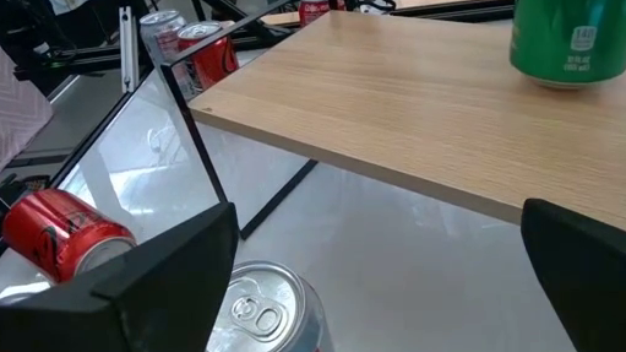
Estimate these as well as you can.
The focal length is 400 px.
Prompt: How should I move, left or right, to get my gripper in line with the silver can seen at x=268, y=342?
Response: Left.

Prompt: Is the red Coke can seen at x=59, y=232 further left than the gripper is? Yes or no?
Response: Yes.

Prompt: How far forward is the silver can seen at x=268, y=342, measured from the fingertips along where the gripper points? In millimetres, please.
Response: 34 mm.

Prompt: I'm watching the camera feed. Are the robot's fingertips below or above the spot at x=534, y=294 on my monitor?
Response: Above.

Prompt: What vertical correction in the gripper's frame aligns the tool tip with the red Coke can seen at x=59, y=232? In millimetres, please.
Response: Down by 111 mm.

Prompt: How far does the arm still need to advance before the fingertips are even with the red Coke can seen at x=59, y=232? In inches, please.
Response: 7.1 in.

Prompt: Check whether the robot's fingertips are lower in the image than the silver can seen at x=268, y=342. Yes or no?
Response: No.

